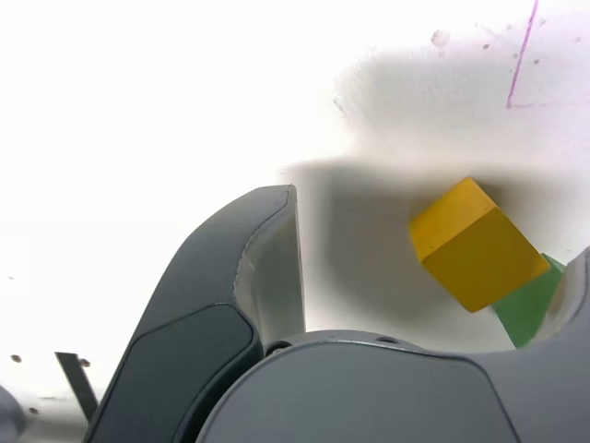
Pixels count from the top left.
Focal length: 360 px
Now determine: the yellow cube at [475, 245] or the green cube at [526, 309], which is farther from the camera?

The green cube lies farther out.

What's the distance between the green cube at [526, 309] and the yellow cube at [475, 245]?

About 6.3 centimetres, straight-line.

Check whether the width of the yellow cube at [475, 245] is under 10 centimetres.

Yep

